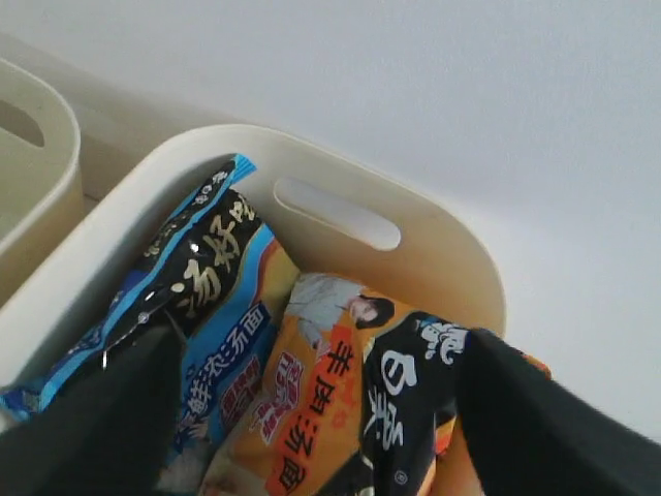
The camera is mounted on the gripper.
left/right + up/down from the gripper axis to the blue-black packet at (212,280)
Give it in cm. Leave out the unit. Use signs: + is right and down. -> (-5.2, 3.4)
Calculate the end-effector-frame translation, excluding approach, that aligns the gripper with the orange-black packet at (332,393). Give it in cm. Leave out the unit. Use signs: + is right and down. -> (0.3, 6.9)
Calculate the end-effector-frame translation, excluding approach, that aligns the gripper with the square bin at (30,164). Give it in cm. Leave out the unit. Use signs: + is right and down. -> (-16.6, -0.3)
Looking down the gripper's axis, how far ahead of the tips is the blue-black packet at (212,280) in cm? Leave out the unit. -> 11.0
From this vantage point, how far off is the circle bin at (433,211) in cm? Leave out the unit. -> 24.6
